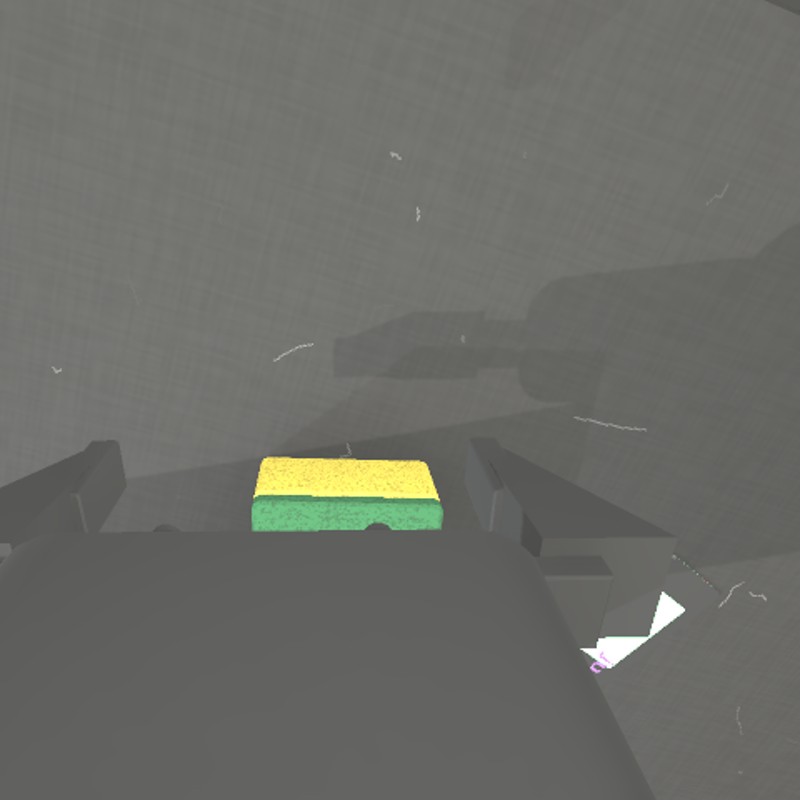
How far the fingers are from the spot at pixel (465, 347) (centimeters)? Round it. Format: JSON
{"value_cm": 9}
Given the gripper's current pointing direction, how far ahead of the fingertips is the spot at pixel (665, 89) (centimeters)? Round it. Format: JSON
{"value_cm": 7}
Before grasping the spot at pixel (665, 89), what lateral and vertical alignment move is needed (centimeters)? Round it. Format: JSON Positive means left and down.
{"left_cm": -11, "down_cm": -9}
